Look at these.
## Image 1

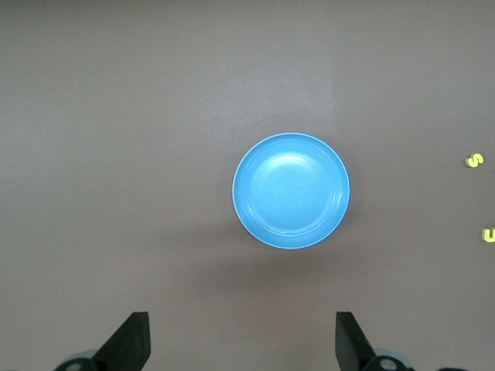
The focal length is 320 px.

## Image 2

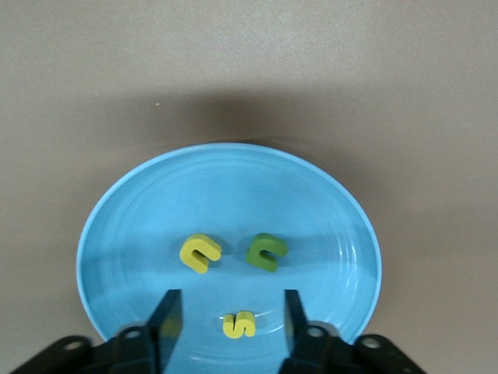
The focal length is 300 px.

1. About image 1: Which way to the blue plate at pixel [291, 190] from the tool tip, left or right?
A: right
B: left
A: right
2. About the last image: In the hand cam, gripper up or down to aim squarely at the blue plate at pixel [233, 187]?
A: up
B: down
A: up
